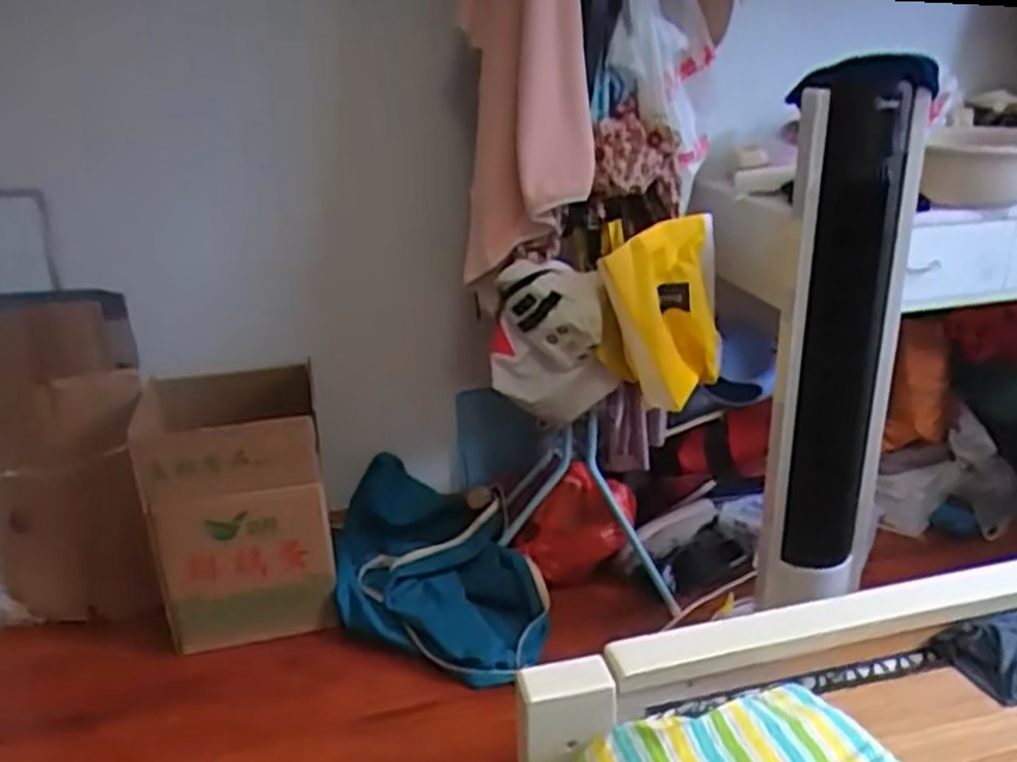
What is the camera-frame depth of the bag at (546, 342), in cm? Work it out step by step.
Opposite edges: (557, 260), (557, 424)
Physical size parallel to the image plane: about 31.2 cm
Apparent size = 424 - 260 = 164 px
Focal length: about 830 px
Distance from the camera = focal length * physical size / apparent size = 830 * 31.2 / 164 = 157.9 cm
